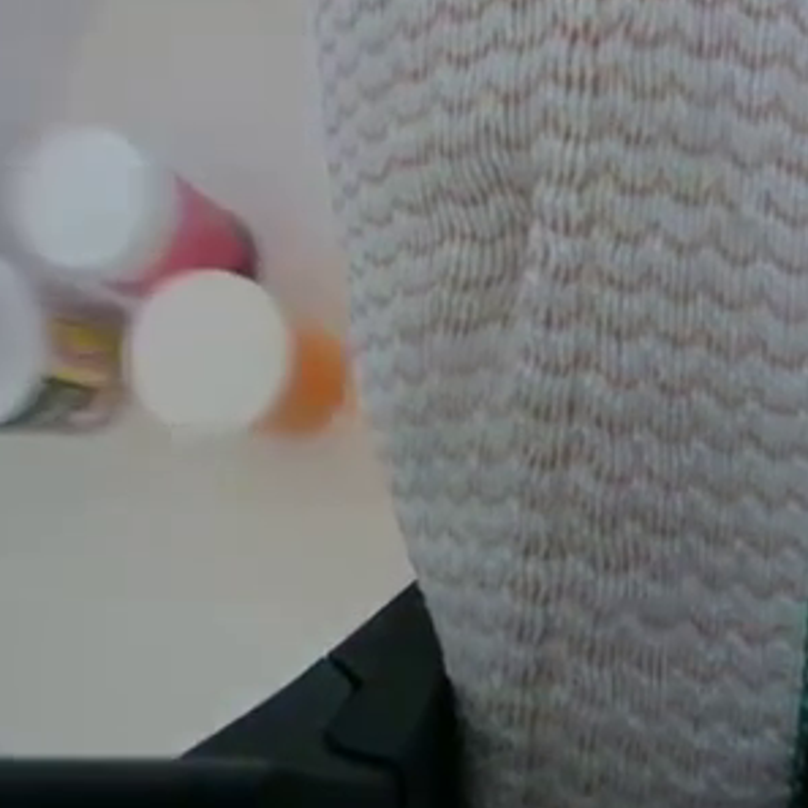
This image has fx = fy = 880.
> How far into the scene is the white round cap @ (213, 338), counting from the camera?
25.1 cm
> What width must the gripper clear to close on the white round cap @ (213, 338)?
4.8 cm
